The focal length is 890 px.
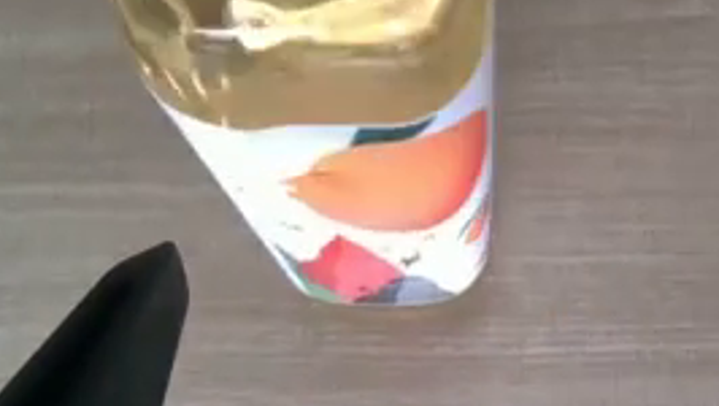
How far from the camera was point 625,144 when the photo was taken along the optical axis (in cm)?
26.4

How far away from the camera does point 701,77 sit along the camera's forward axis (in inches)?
10.62

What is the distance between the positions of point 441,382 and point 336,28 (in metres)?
0.132

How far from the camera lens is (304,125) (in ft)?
0.481

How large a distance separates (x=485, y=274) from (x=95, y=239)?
0.117m

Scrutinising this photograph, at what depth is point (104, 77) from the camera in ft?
0.987

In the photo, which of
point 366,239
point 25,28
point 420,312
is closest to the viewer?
point 366,239

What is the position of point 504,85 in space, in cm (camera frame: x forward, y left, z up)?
(27.9, -4.6, 3.6)

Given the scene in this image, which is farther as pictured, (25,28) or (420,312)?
(25,28)

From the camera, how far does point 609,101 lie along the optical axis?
0.888ft

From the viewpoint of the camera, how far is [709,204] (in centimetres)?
25.2

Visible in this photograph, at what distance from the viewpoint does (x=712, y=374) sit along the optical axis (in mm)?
231

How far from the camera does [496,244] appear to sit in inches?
10.11

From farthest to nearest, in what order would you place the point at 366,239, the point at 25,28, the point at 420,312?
1. the point at 25,28
2. the point at 420,312
3. the point at 366,239

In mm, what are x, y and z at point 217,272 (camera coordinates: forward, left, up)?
(266, 41, -21)

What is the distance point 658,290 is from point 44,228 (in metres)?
0.184

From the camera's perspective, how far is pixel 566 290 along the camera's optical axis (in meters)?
0.247

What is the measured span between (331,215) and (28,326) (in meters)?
0.133

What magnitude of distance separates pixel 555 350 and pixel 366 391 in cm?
5.4

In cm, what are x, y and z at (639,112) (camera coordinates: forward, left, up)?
(26.8, -8.6, 2.8)

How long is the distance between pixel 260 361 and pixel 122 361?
0.147 metres

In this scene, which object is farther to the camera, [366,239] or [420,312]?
[420,312]
